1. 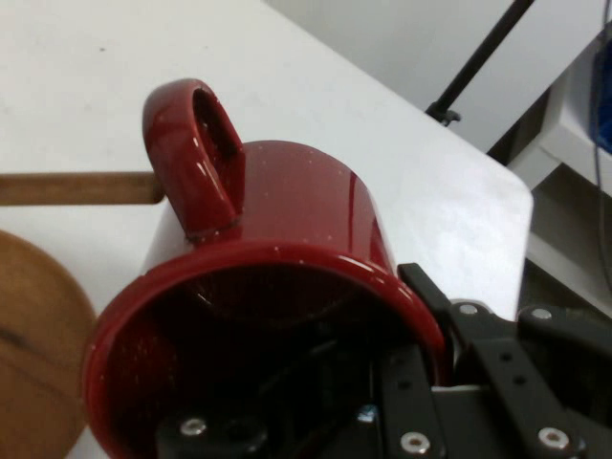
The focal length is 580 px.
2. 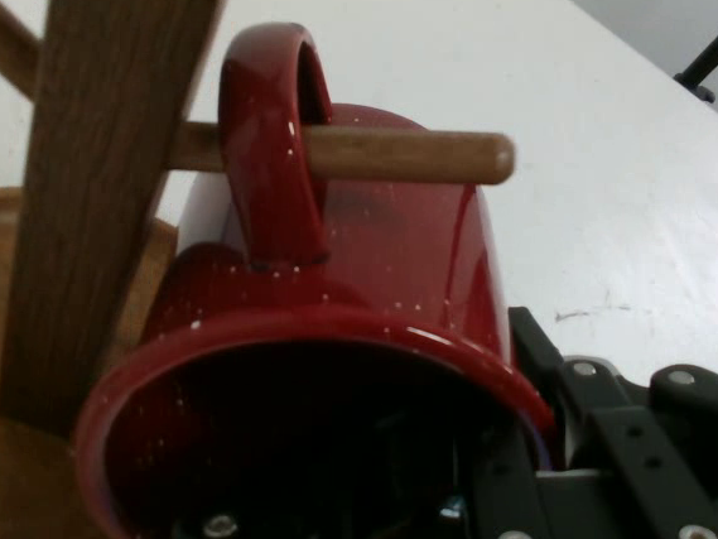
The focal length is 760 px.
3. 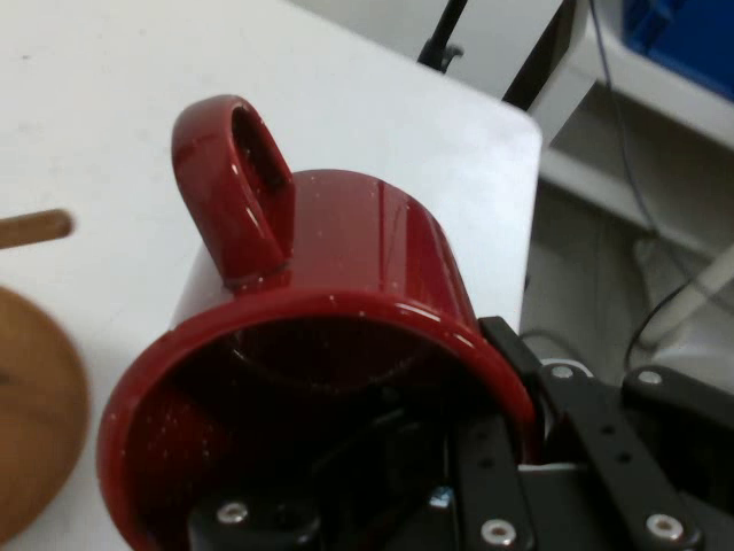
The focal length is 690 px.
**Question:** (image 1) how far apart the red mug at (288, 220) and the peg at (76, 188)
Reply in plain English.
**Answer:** A straight line from the red mug at (288, 220) to the peg at (76, 188) would be 2.4 inches long.

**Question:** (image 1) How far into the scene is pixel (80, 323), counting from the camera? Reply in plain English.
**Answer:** The camera is separated from pixel (80, 323) by 10.7 inches.

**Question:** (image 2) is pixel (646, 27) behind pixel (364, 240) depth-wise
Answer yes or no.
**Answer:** yes

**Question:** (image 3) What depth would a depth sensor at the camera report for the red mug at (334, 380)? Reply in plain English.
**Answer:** The camera sees the red mug at (334, 380) at a depth of 8.3 inches.

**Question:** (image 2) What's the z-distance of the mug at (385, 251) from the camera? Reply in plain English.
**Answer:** Seen from the camera, the mug at (385, 251) lies at a depth of 5.5 inches.

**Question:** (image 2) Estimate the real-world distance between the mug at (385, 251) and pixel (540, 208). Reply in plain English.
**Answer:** From the mug at (385, 251) to pixel (540, 208) it is 11.2 inches.

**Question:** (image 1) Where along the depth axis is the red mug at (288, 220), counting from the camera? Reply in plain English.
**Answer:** Along the camera's viewing axis, the red mug at (288, 220) is 5.3 inches out.

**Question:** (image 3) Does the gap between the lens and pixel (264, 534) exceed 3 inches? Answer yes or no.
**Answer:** yes

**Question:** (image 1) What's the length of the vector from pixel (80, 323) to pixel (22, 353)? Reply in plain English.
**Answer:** Taking depth into account, pixel (80, 323) and pixel (22, 353) are 1.1 inches apart.

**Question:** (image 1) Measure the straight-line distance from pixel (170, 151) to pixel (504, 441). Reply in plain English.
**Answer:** Measured point to point, pixel (170, 151) and pixel (504, 441) are 3.5 inches apart.

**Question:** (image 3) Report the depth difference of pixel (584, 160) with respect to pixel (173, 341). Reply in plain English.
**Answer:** The front-to-back separation from pixel (173, 341) back to pixel (584, 160) is 47.1 inches.

